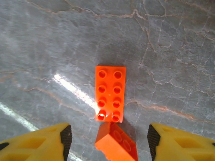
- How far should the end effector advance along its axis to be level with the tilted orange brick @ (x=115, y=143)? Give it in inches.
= 0.8
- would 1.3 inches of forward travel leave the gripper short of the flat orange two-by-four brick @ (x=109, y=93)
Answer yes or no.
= yes
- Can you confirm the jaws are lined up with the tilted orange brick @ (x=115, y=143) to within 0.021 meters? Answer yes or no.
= no
